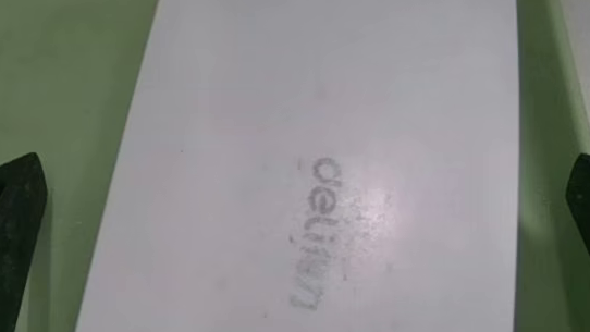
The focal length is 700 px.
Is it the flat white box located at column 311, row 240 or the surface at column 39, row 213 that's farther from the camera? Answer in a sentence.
Between the flat white box located at column 311, row 240 and the surface at column 39, row 213, the greater distance from the camera belongs to the surface at column 39, row 213.
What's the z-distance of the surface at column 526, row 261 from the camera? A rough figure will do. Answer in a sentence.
The surface at column 526, row 261 lies at roughly 14 cm from the camera.
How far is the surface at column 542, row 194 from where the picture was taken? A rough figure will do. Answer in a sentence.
The estimated depth of the surface at column 542, row 194 from the camera is 14 cm.
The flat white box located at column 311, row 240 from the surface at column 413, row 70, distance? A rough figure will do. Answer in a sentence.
distance from the flat white box located at column 311, row 240 to the surface at column 413, row 70 is roughly 3 cm
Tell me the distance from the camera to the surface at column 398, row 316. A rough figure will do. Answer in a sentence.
The surface at column 398, row 316 sits 10 cm from the camera.
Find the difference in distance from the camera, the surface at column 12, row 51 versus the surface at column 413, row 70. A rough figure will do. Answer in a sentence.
Measured from the camera, the surface at column 12, row 51 sits behind the surface at column 413, row 70 by 2 cm.
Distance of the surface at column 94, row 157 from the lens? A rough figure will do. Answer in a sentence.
Seen from the camera, the surface at column 94, row 157 lies at a depth of 13 cm.
